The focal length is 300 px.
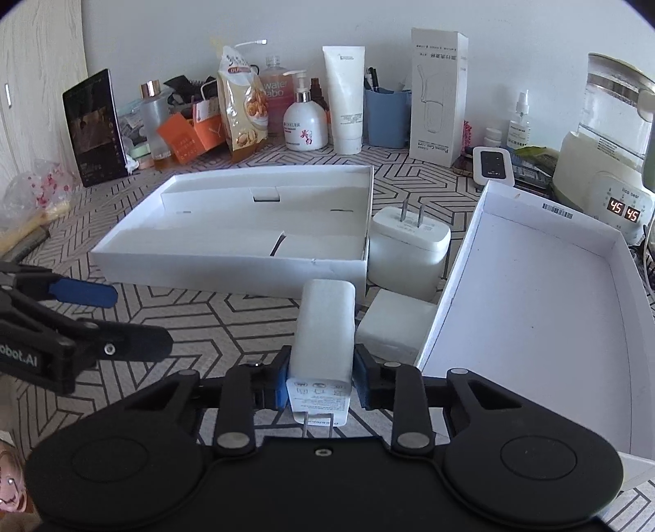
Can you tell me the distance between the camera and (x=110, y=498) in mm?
34

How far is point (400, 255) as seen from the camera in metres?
0.201

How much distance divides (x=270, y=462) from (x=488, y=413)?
0.167 ft

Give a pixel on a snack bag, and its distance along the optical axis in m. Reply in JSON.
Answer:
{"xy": [242, 107], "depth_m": 0.429}

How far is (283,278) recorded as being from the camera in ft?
0.717

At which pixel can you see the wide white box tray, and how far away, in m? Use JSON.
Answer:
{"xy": [229, 266], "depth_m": 0.221}

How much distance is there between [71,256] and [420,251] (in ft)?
1.405

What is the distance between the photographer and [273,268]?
21.4 centimetres

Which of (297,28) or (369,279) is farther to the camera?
(297,28)

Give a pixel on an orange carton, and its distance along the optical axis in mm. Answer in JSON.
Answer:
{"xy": [193, 137], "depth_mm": 466}

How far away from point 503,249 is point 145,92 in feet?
2.048

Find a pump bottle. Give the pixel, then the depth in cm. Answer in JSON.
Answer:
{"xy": [305, 123], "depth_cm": 46.2}

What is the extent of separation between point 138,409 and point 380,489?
0.200ft

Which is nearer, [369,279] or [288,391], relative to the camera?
[288,391]

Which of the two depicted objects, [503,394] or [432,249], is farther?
[432,249]

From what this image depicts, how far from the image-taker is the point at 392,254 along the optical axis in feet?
0.670

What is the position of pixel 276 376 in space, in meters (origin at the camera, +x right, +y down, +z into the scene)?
(-0.015, 0.031, 0.098)

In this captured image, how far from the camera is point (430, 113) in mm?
382

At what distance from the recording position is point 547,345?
0.582ft

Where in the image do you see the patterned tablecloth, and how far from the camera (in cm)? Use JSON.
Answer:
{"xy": [229, 319], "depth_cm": 22.1}

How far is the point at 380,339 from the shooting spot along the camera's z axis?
0.177 metres

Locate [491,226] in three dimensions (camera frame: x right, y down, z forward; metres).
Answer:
(0.184, -0.062, 0.292)

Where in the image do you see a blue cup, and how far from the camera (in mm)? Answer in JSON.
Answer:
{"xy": [387, 117], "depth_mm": 452}
